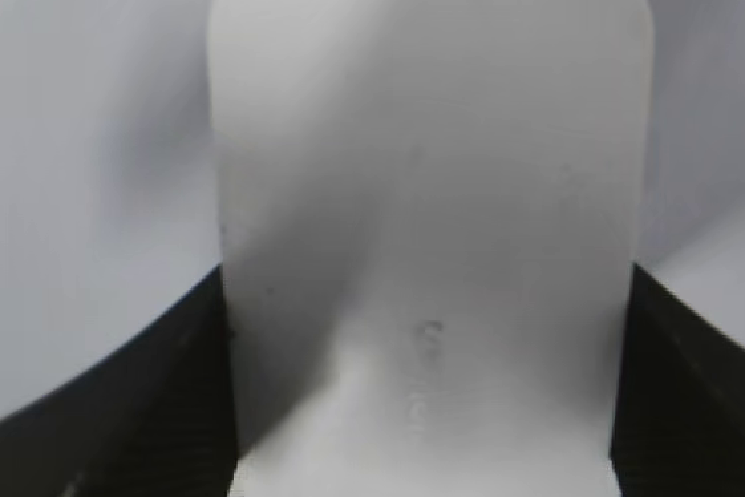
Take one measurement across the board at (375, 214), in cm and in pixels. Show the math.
Actual size ≈ 6.1 cm
Edges: (221, 214), (636, 214)
Apparent size = 636 - 221 = 415 px
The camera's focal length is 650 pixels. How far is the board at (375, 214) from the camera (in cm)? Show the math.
Depth = focal length · actual size / apparent size = 650 · 6.1 / 415 = 9.6 cm
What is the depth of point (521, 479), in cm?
10.8
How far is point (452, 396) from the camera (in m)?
0.10
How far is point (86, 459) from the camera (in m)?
0.06
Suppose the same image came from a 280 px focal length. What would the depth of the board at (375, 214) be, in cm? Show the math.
Depth = focal length · actual size / apparent size = 280 · 6.1 / 415 = 4.1 cm
